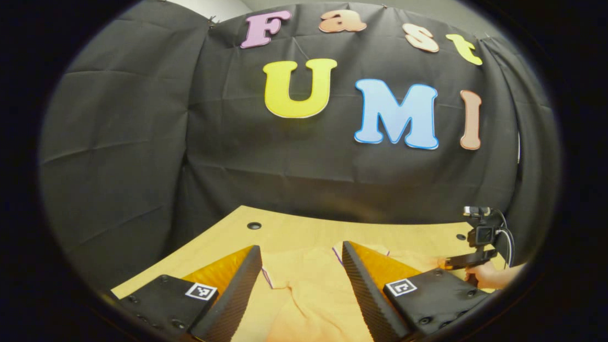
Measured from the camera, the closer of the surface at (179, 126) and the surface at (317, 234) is the surface at (317, 234).
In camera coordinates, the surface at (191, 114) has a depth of 0.846 metres.
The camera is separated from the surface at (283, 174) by 0.815 metres.
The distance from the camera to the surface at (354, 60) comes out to 0.653 metres.
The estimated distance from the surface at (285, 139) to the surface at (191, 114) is 0.636 metres.
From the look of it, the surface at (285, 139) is 0.785 metres from the camera.
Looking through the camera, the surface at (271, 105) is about 0.768 metres away.
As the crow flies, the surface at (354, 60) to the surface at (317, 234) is 0.894 metres.
